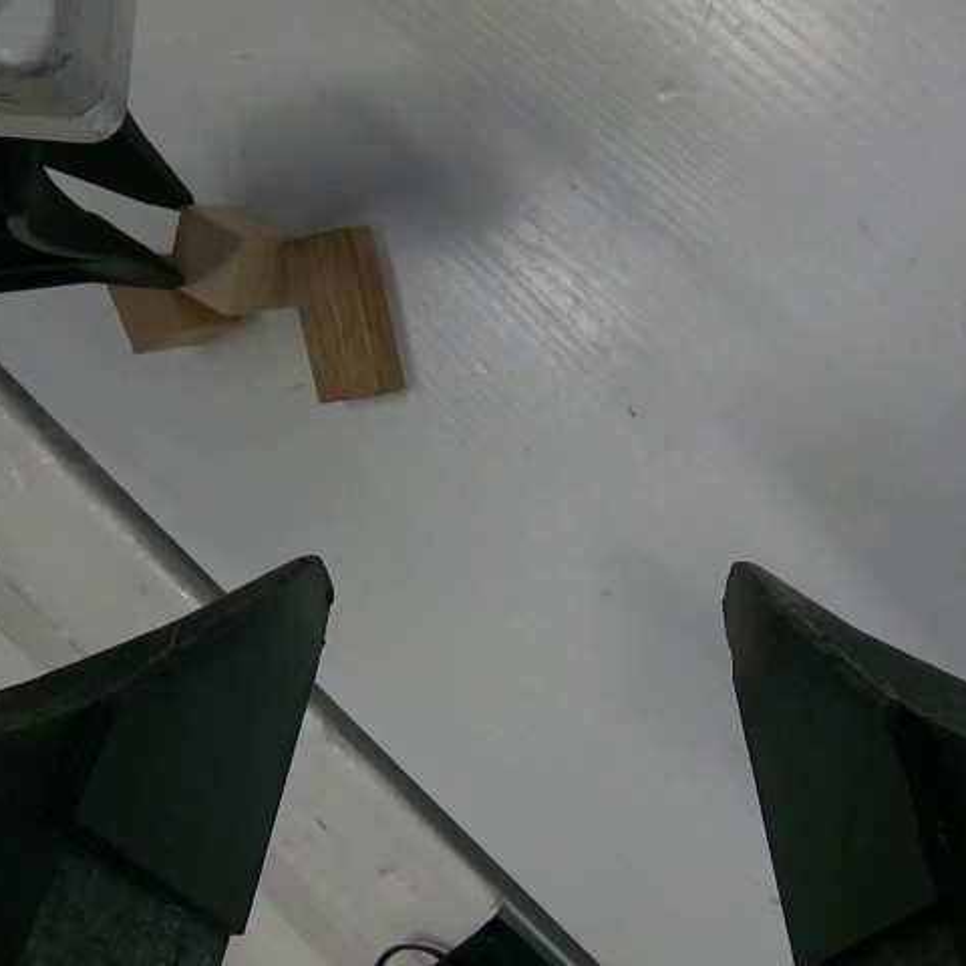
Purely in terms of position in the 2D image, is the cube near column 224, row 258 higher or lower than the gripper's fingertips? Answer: Higher
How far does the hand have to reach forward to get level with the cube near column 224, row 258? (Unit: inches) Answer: 6.0 inches
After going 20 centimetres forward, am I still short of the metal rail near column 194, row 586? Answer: No
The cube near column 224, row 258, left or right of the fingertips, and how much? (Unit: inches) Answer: Left: 4.3 inches
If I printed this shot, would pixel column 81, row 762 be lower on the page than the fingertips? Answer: Yes
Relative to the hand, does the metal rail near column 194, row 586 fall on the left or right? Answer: Left
